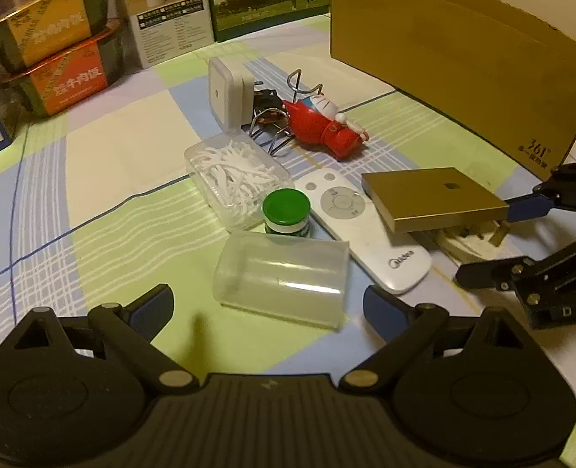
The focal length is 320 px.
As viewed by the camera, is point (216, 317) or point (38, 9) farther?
point (38, 9)

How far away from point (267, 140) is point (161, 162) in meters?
0.102

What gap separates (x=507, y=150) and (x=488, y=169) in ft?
0.149

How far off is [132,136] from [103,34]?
17.7cm

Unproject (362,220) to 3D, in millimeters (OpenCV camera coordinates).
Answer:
(51, -9, 214)

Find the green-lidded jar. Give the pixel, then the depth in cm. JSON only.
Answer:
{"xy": [286, 214], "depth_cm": 19.8}

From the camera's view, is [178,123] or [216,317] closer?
[216,317]

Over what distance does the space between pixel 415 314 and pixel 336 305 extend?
0.267ft

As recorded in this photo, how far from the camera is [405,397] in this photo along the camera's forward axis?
0.181 feet

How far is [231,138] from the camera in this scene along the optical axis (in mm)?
259

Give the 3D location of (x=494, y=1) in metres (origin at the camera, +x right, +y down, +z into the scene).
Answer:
(0.321, -0.338, 0.302)

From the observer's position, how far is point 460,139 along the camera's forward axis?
292mm

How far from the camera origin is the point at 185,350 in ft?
0.573

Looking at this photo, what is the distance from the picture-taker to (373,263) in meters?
0.194

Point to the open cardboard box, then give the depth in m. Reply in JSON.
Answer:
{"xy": [468, 69], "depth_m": 0.255}

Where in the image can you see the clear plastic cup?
(283,277)

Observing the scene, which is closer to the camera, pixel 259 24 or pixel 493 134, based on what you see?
pixel 493 134

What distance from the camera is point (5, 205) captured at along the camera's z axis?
0.798 feet

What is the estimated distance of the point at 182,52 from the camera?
425 millimetres

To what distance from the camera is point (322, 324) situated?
180mm
